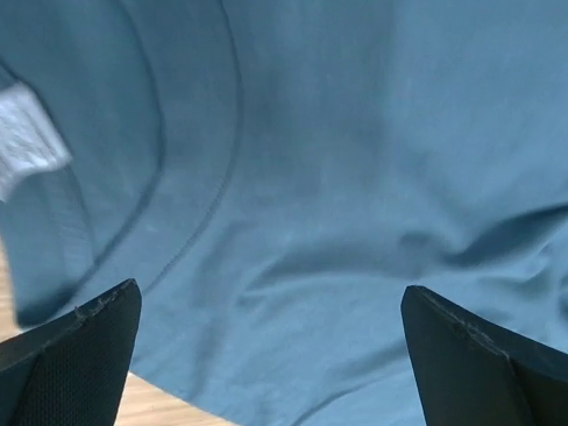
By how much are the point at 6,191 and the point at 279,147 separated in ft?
0.315

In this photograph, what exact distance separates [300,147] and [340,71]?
1.19 inches

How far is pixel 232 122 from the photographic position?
15.8 centimetres

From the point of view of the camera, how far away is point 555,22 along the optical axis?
6.26 inches

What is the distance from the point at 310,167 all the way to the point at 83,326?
10.2 centimetres

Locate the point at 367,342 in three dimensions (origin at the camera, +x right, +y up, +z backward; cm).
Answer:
(4.7, -7.3, -25.5)

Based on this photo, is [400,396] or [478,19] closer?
[478,19]

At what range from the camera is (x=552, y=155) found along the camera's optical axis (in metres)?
0.196

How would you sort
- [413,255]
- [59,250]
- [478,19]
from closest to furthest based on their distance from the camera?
1. [478,19]
2. [59,250]
3. [413,255]

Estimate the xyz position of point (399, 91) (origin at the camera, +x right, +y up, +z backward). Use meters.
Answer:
(0.041, 0.043, -0.163)

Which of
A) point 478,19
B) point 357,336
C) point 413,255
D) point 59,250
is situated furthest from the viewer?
point 357,336

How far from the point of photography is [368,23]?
0.481 feet

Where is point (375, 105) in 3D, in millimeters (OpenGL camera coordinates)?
(33, 38, -165)

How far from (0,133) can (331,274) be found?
0.468ft

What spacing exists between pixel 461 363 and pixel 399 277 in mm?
128

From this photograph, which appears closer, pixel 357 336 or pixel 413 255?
pixel 413 255

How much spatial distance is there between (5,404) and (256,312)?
0.503 feet

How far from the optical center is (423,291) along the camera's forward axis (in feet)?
0.425

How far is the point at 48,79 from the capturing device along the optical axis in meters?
0.137

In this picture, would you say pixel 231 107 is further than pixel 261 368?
No

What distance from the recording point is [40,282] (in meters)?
0.183

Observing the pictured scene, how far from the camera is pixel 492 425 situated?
85 millimetres

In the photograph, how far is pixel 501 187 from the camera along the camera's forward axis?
20.2cm
